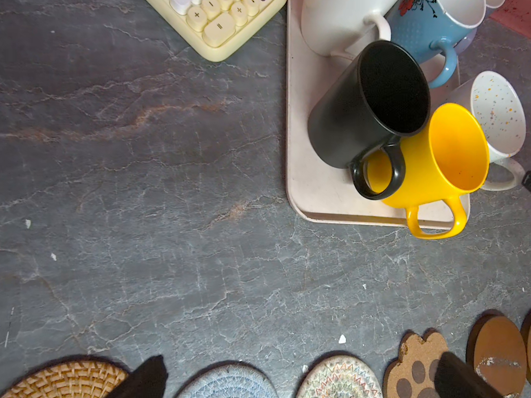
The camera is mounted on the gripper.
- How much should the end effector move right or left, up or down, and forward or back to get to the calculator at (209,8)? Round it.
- left 0.08 m, then up 0.13 m, then forward 0.25 m
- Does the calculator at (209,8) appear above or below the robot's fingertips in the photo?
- above
